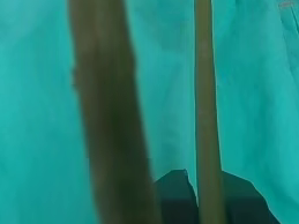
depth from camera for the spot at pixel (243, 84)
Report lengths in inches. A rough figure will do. About 7in
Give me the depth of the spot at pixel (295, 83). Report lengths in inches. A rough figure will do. About 7in
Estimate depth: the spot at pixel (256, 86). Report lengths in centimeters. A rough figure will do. About 18cm
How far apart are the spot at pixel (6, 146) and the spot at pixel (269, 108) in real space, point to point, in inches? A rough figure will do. About 4in
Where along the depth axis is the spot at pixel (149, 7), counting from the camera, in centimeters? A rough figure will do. About 17cm
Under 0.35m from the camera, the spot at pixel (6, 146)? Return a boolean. True
